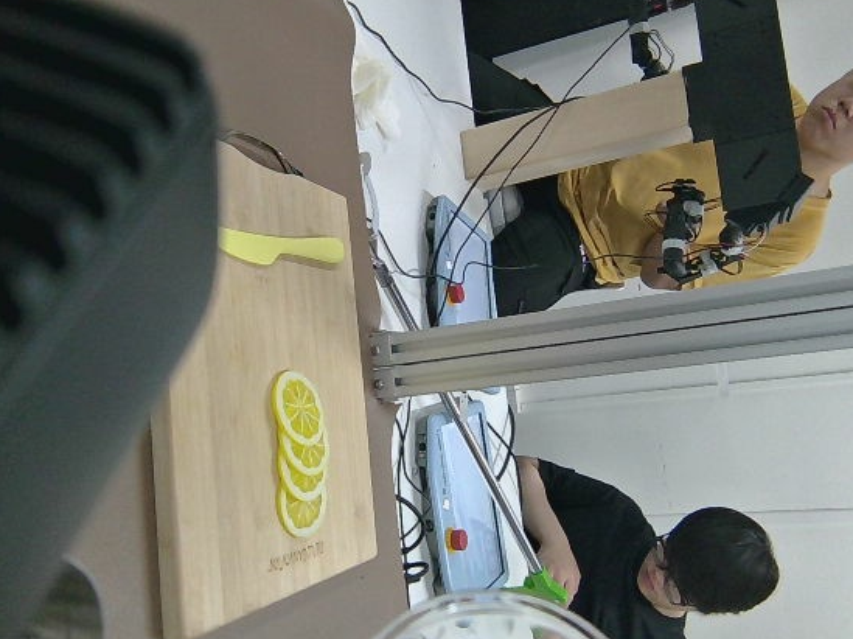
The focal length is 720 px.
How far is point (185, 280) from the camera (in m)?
0.108
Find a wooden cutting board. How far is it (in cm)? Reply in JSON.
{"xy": [285, 314], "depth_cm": 55.7}
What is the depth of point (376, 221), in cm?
96.1
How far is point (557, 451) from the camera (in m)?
2.583
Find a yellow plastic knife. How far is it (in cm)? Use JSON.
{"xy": [254, 247], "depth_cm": 52.8}
